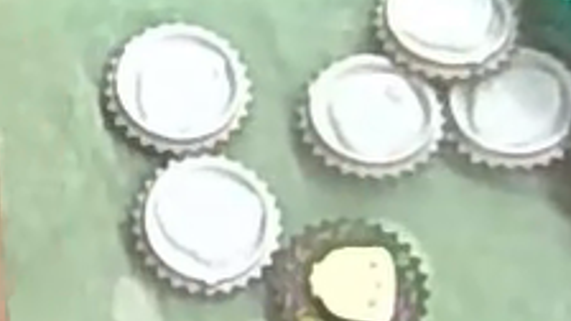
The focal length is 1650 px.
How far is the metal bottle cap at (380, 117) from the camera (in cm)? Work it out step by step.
Opposite edges: (298, 117), (444, 117)
Actual size ≈ 2.9 cm
Size in pixels = 444 - 298 = 146 px
Distance from the camera = focal length * actual size / size in pixels = 1650 * 2.9 / 146 = 32.8 cm
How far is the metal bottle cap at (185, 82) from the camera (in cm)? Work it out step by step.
Opposite edges: (101, 90), (251, 90)
Actual size ≈ 3.0 cm
Size in pixels = 251 - 101 = 150 px
Distance from the camera = focal length * actual size / size in pixels = 1650 * 3.0 / 150 = 33.0 cm
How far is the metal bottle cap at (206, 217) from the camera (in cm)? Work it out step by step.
Opposite edges: (129, 226), (283, 226)
Actual size ≈ 3.0 cm
Size in pixels = 283 - 129 = 154 px
Distance from the camera = focal length * actual size / size in pixels = 1650 * 3.0 / 154 = 32.1 cm
